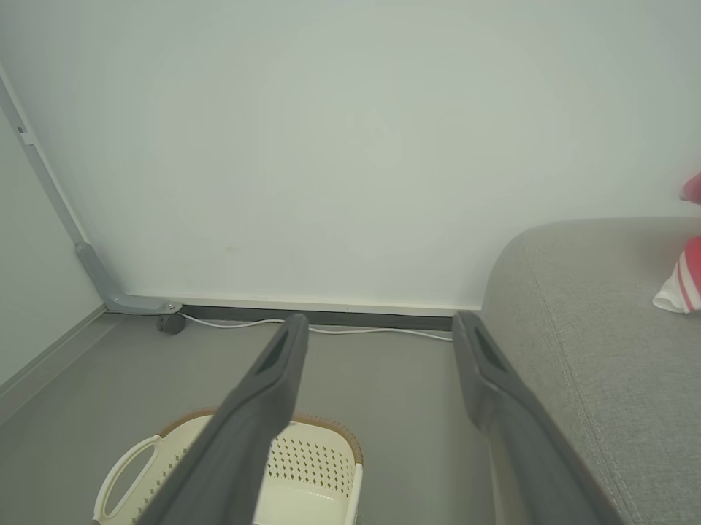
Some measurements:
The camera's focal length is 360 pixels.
The z-distance from the camera to the spot at (481, 97) is 59.8 cm.
The photo places the spot at (229, 206) at a depth of 81.9 cm.
Comparing the spot at (640, 507) with the spot at (164, 397), the nearer to the camera is the spot at (640, 507).
From where the picture was taken, the spot at (19, 436) is about 72.2 cm away.
Of the spot at (688, 286) and the spot at (698, 168), the lower depth value goes to the spot at (688, 286).
